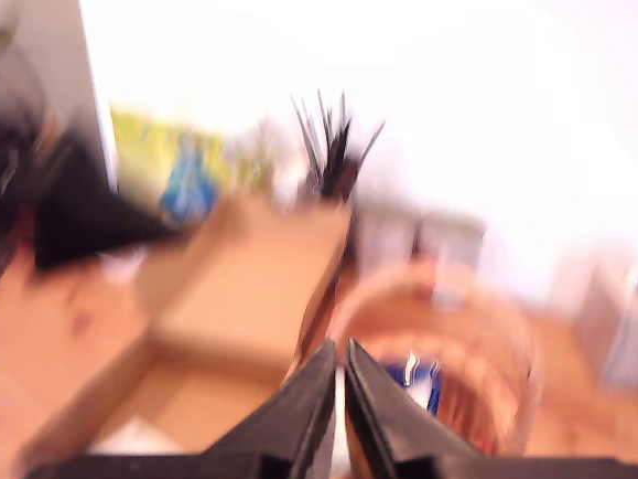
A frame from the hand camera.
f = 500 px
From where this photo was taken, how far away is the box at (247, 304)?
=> Roughly 64.5 centimetres.
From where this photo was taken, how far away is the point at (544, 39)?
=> Roughly 64.5 centimetres.
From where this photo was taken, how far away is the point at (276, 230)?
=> Roughly 74.5 centimetres.
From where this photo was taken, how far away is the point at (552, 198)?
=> Roughly 71.7 centimetres.
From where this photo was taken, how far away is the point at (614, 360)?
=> Roughly 60.8 centimetres.
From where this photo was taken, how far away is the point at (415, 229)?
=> Roughly 77.2 centimetres.
